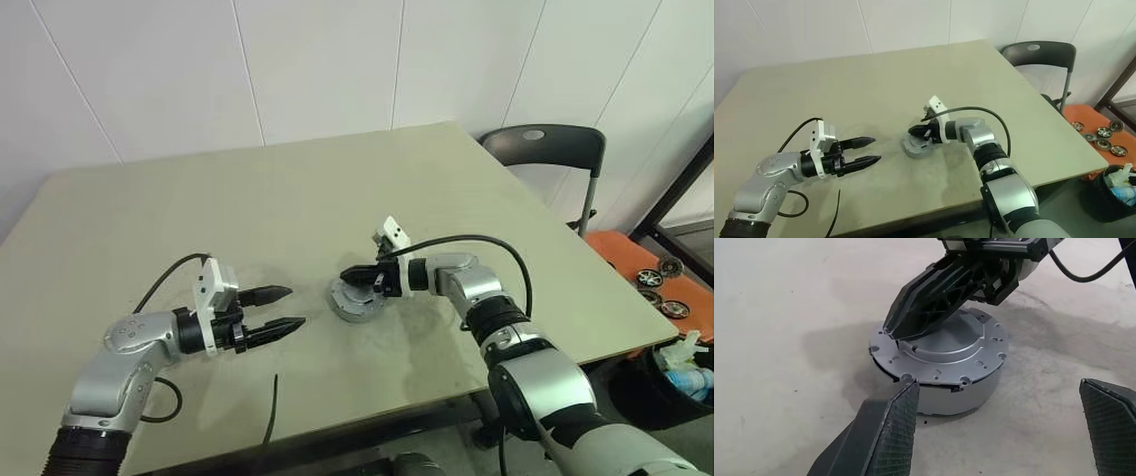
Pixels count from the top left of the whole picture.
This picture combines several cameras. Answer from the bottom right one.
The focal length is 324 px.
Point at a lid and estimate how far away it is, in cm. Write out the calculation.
Location: (969, 340)
Edge pixels: (880, 366), (1006, 337)
Size in the image = √((1006 - 880)² + (366 - 337)²) = 129 px
True size ≈ 9.2 cm
Depth = focal length · true size / size in the image = 324 · 9.2 / 129 = 23.1 cm
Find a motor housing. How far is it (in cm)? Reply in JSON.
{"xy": [954, 398], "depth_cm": 20.8}
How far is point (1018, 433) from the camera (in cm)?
22.1
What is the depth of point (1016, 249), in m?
0.193
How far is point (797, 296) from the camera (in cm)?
31.9
